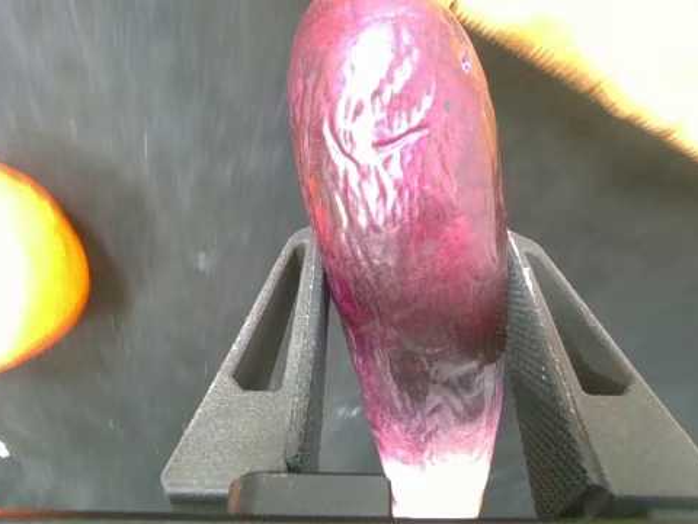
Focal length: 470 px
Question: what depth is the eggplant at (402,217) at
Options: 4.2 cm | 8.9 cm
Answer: 8.9 cm

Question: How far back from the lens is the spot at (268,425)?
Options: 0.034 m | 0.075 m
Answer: 0.075 m

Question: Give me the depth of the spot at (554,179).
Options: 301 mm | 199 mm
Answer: 199 mm

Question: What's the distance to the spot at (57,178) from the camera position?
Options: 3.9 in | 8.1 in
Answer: 8.1 in

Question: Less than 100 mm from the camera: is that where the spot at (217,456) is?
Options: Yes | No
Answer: Yes

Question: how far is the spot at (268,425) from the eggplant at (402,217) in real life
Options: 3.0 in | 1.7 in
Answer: 1.7 in

